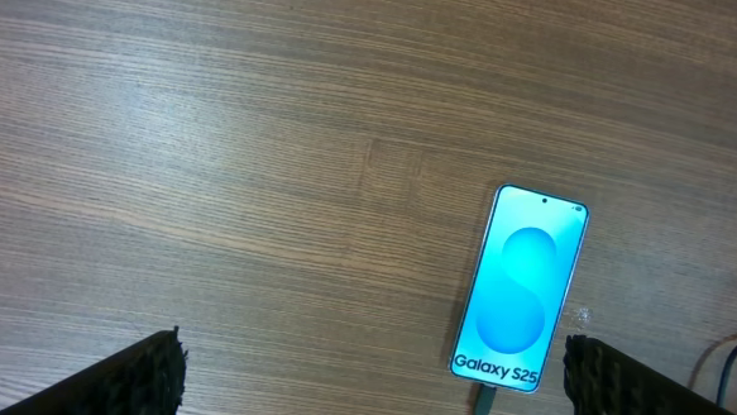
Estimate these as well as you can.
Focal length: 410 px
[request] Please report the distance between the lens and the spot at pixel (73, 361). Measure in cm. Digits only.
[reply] 30
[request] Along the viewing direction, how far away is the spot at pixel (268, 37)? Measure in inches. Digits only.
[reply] 11
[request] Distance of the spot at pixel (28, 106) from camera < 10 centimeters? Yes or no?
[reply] no
